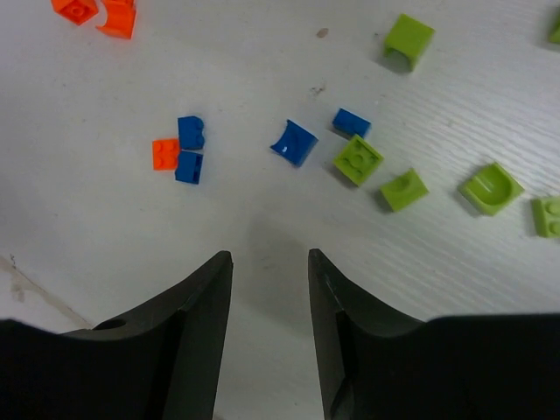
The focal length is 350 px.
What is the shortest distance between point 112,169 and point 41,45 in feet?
0.295

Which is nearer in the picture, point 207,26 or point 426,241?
point 426,241

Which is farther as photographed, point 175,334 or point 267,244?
point 267,244

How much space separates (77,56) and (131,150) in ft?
0.219

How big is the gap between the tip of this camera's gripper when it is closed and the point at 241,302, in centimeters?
4.4

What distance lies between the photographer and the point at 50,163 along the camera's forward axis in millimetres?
208

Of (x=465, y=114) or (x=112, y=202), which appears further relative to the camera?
(x=112, y=202)

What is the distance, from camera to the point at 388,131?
0.516 ft

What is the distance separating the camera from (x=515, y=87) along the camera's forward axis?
0.143m

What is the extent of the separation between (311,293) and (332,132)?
0.257 feet

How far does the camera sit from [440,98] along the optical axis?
151 mm

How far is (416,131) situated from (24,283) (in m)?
0.243

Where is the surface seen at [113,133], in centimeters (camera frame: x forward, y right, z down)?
(19.5, -9.6, -4.5)

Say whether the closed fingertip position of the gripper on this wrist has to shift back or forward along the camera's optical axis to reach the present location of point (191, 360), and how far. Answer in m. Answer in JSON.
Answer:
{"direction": "back", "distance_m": 0.068}

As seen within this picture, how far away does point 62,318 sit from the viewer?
0.677ft

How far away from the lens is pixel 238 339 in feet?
0.593

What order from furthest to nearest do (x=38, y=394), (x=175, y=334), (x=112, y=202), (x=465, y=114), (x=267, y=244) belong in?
(x=112, y=202)
(x=267, y=244)
(x=465, y=114)
(x=175, y=334)
(x=38, y=394)

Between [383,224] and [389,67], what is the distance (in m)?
0.071

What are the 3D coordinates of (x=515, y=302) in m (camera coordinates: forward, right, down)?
(0.147, 0.100, 0.039)

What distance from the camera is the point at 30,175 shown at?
0.213m

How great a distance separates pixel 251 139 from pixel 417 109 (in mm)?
79

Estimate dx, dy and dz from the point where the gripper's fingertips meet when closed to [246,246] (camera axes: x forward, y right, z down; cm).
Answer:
(2.8, -1.3, -0.2)

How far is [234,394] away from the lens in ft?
0.599

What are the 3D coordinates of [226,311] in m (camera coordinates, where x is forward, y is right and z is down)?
(0.130, -0.021, 0.037)

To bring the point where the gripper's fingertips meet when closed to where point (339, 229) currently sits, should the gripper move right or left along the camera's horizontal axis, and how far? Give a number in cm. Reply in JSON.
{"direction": "right", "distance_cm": 3.3}

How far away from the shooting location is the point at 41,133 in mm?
209

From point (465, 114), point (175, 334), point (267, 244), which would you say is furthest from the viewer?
point (267, 244)
